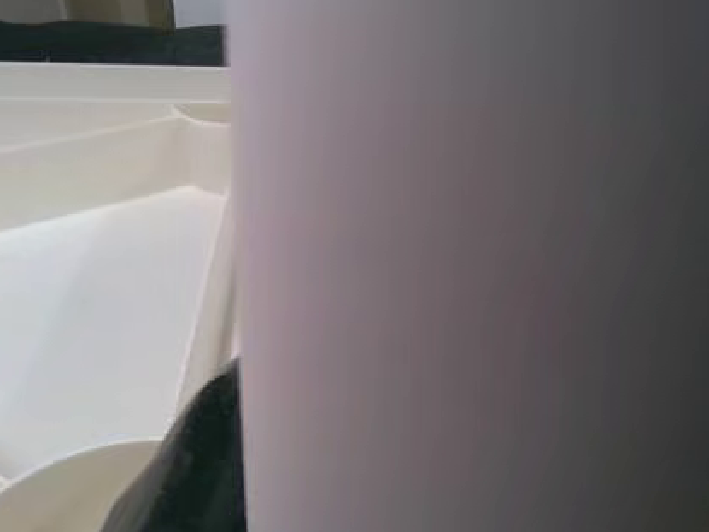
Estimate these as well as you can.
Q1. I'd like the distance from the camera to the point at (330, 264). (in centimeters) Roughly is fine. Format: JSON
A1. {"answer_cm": 5}

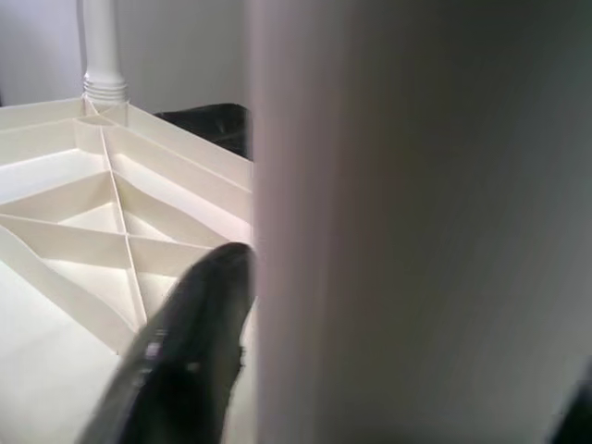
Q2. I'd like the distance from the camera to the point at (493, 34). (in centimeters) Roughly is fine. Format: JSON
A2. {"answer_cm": 5}

